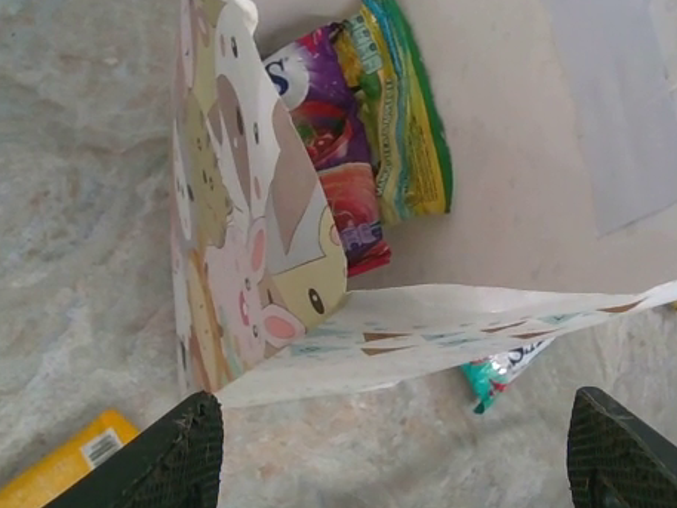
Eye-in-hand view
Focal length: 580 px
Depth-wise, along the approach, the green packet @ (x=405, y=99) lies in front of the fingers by 233 millimetres.
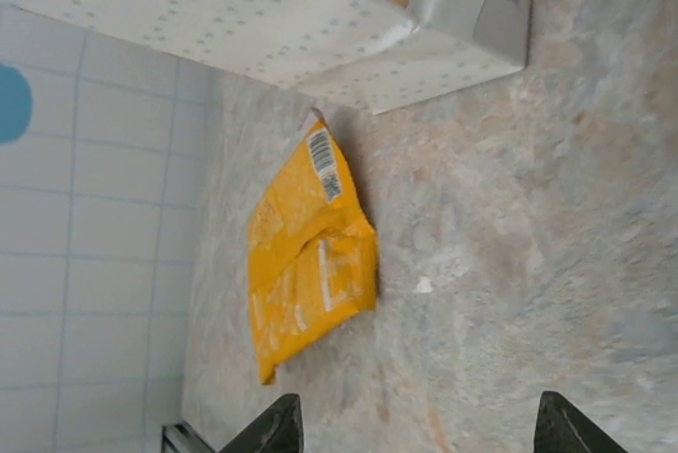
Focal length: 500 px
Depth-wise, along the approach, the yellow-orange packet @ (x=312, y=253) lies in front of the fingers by 193 millimetres.
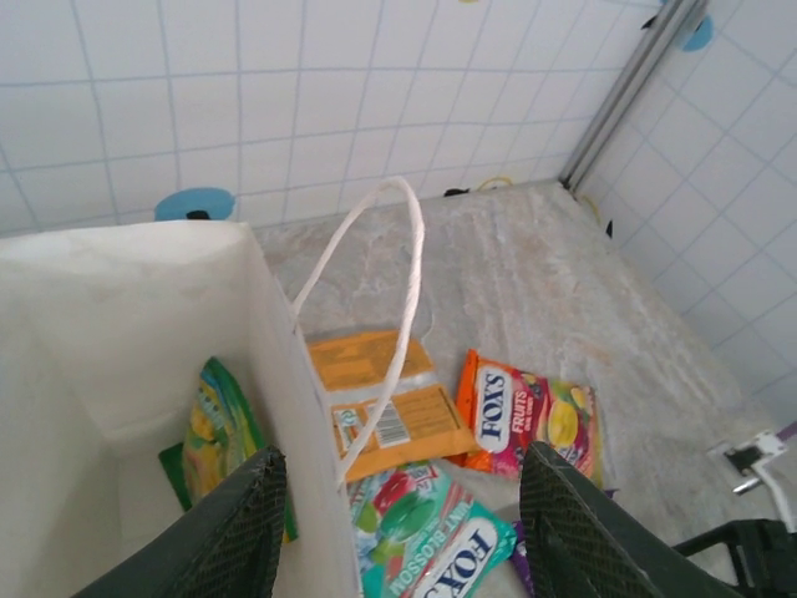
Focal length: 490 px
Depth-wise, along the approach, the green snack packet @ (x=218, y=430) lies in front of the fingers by 179 millimetres.
